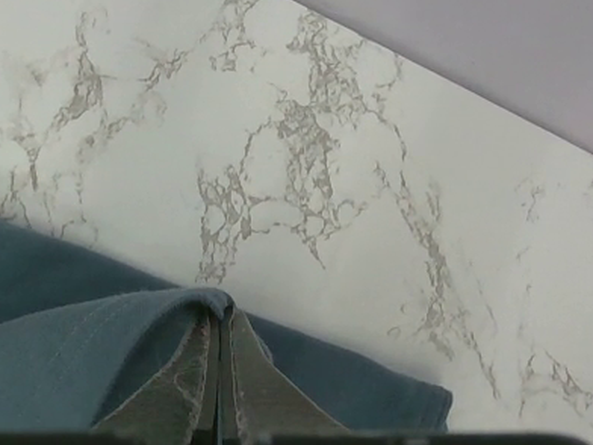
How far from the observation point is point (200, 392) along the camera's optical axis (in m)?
0.091

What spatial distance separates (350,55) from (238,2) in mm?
58

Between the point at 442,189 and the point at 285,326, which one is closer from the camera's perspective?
the point at 285,326

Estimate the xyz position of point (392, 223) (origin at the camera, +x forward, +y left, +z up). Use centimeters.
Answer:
(27.6, -4.3, -0.1)

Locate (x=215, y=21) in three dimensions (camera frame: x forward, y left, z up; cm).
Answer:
(26.8, 3.7, 9.1)

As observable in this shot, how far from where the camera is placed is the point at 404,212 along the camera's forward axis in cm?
27.9

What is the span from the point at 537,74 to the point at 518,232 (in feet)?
0.238

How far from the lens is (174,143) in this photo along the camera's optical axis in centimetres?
25.3

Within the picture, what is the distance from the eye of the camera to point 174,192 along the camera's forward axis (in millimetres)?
249

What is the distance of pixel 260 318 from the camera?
9.77 inches

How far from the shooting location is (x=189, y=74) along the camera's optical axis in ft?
0.855

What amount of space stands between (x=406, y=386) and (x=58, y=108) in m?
0.187

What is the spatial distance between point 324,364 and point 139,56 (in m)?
0.154

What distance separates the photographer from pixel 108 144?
0.245m

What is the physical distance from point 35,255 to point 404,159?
169 millimetres

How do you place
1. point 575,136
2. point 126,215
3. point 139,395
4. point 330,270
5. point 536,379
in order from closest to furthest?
point 139,395
point 126,215
point 330,270
point 536,379
point 575,136

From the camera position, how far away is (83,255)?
0.227 m

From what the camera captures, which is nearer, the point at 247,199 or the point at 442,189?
the point at 247,199

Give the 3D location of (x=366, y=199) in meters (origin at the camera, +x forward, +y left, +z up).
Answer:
(0.275, -0.031, 0.010)

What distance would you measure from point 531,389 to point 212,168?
17.8cm

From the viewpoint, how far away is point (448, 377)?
0.271 m

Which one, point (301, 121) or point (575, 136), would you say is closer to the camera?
point (301, 121)

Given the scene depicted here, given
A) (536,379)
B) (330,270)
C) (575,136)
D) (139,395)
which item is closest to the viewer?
(139,395)
